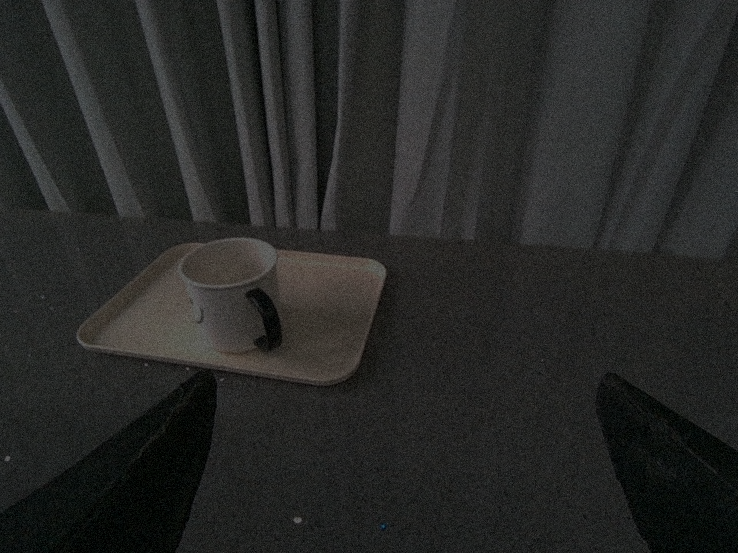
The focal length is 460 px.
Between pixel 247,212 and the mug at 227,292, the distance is 35.2 cm.
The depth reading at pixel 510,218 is 66.3 cm.
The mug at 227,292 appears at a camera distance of 41.8 cm.
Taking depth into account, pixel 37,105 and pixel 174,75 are 26.0 cm apart.
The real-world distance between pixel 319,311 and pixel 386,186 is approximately 23.8 cm.
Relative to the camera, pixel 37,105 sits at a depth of 69.4 cm.
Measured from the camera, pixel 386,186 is 66.8 cm away.
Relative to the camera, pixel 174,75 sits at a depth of 60.9 cm.
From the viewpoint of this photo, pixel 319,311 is 52.8 cm away.
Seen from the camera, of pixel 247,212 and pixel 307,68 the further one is pixel 247,212.
